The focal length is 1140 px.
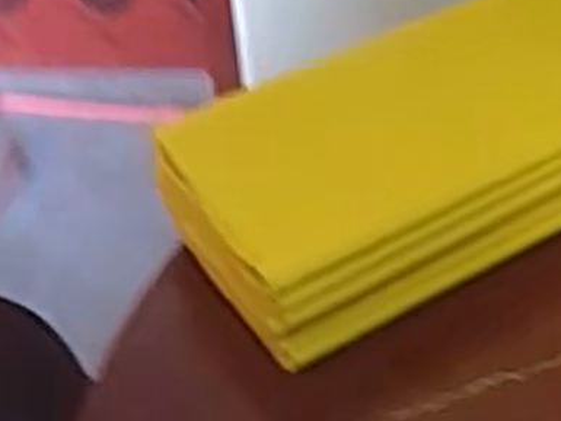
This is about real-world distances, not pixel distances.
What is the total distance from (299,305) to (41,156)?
1.00 metres

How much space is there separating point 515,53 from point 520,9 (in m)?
0.03

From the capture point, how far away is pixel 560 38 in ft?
1.81

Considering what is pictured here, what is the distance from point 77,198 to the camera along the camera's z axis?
4.613 feet

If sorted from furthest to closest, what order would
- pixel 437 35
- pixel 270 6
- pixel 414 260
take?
pixel 270 6 → pixel 437 35 → pixel 414 260

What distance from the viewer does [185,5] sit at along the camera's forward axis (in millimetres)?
1466

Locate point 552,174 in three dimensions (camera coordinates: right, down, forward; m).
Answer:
(0.131, -0.017, 0.541)

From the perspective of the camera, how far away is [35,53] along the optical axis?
152.8cm

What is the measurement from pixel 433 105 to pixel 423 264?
79 mm

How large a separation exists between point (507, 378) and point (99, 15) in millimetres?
1080

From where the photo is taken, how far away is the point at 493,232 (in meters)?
0.54

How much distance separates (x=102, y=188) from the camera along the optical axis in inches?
55.93

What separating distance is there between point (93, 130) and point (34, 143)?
73mm

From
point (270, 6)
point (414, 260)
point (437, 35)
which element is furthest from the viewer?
point (270, 6)

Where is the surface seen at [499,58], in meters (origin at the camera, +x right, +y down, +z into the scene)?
(0.107, -0.074, 0.552)

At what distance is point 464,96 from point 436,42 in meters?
0.04

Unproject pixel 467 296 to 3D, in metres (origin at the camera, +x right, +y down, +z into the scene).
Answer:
(0.099, 0.046, 0.602)

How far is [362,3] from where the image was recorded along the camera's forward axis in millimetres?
823

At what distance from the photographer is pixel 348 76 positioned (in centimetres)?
56.2

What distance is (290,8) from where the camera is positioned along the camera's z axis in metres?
0.84

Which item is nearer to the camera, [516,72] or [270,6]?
[516,72]

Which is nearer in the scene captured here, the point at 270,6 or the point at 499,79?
the point at 499,79
